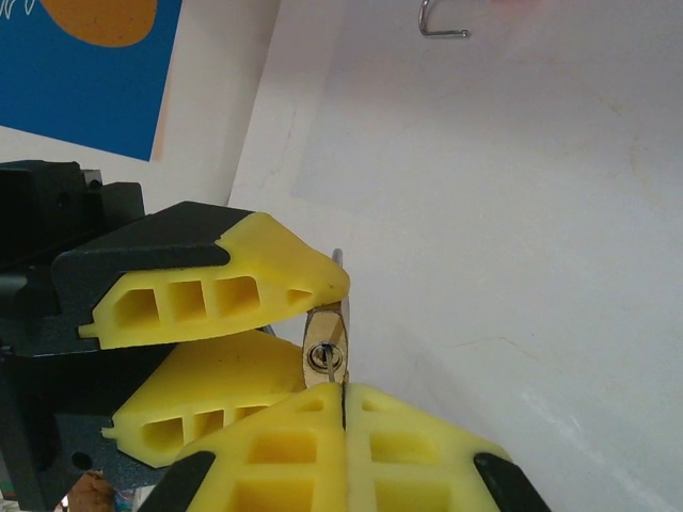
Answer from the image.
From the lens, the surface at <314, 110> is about 43.9cm away.
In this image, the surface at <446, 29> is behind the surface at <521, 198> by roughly 6.9cm.
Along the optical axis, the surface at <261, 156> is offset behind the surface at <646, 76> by 41.5cm.
